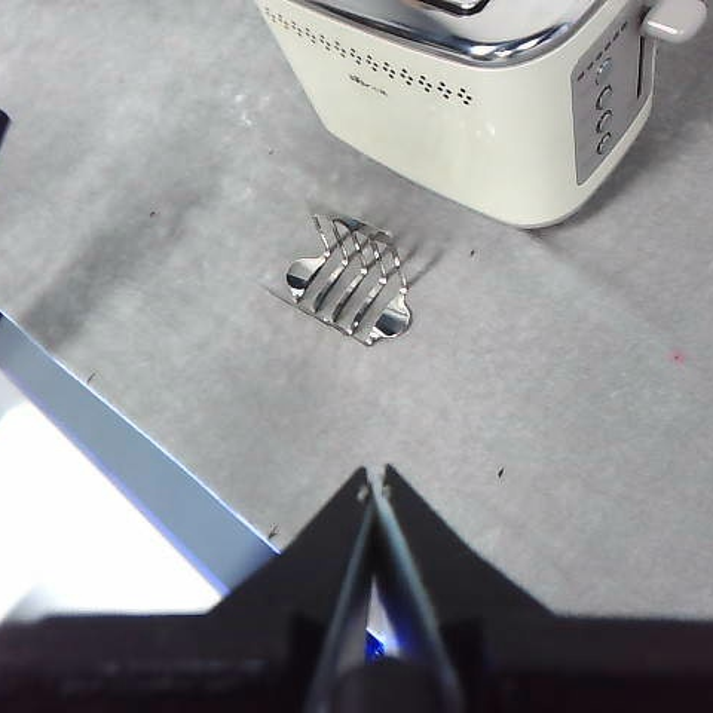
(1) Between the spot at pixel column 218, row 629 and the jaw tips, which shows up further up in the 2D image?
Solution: The jaw tips.
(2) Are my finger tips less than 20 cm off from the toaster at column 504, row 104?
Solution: No.
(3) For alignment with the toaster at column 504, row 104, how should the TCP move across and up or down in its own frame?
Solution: Right: 6.8 cm, then up: 6.7 cm.
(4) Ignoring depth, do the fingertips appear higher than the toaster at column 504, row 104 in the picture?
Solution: No.
